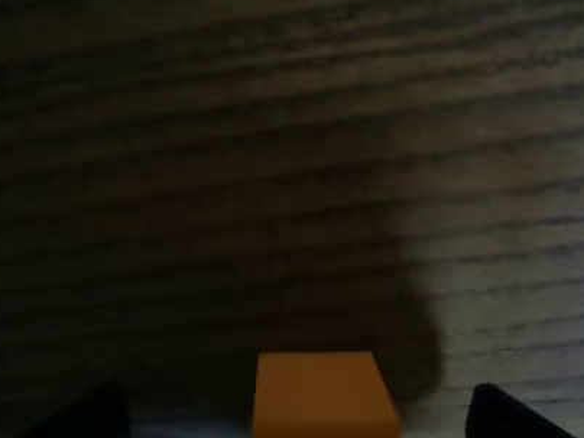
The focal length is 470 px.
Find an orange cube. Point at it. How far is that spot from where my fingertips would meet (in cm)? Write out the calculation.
Where the fingertips would meet: at (293, 411), depth ≈ 9.6 cm
Orange cube: at (325, 419), depth ≈ 8.3 cm
Forward = object depth - fingertip depth = 8.3 - 9.6 = -1.3 cm
Right of the fingertips ≈ 0.6 cm
Down from the fingertips ≈ -0.4 cm
Total distance = √(forward² + right² + down²) = √((-1.3)² + 0.6² + (-0.4)²) = 1.5 cm
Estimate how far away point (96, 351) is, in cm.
10.8
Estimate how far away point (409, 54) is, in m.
0.10
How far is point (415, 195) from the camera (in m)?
0.10
